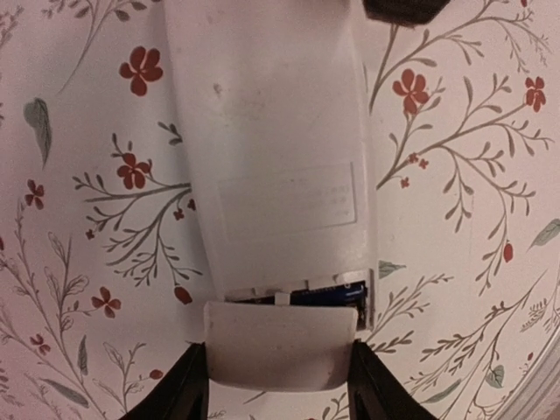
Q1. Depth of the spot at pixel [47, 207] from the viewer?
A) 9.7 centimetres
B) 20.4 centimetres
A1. A

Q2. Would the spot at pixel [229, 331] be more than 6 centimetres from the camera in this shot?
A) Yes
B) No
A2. A

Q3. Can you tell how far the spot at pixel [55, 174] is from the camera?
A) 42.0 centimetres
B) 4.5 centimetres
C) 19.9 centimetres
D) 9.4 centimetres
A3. D

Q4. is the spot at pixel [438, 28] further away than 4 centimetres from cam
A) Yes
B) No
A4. A

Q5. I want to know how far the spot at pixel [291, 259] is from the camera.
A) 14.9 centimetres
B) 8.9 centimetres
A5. B

